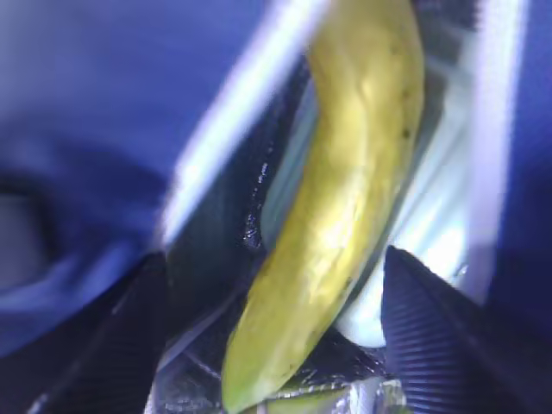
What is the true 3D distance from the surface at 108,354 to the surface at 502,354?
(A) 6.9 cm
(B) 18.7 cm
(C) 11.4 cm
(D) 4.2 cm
(A)

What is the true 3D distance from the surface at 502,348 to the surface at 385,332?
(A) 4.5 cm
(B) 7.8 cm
(A)

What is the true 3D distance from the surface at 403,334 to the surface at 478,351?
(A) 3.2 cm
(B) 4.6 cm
(A)

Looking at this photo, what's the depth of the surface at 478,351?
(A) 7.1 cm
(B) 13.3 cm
(A)

